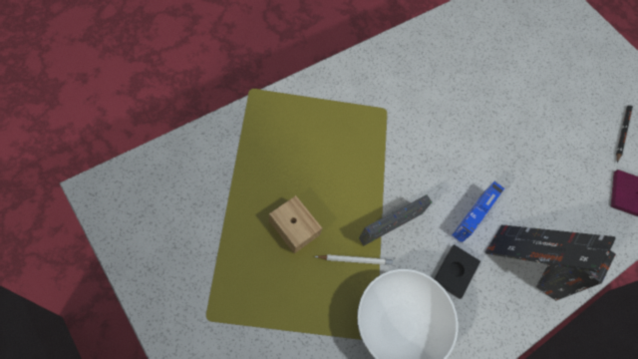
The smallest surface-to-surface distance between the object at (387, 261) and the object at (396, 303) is 0.04 m.
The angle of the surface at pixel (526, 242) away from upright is 37°.
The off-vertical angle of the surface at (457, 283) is 90°.
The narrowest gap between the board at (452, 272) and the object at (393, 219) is 0.07 m.
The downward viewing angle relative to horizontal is 64°.
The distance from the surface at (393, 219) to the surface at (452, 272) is 0.14 m.
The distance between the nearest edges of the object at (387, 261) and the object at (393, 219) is 0.02 m.
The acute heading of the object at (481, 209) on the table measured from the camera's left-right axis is 51°.
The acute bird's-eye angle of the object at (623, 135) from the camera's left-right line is 65°.
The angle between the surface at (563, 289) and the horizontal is 90°.
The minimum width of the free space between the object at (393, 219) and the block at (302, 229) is 0.07 m.
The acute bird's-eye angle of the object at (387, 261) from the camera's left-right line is 2°.
